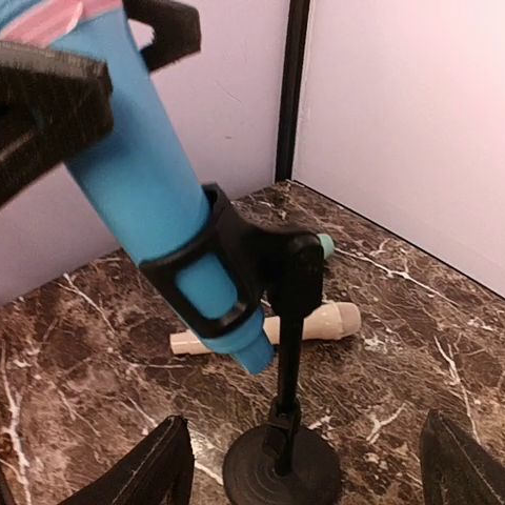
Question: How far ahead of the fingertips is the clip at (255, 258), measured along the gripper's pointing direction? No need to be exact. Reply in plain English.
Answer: The clip at (255, 258) lies ahead of the gripper tips, along the gripper axis, by 6 cm.

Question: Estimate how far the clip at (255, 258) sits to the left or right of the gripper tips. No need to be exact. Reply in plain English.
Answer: The lateral move that lines the hand up with the clip at (255, 258) is 2 cm to the left.

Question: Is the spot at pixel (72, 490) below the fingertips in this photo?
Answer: Yes.

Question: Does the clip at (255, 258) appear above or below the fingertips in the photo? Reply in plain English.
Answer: The clip at (255, 258) appears above the fingertips in the photo.

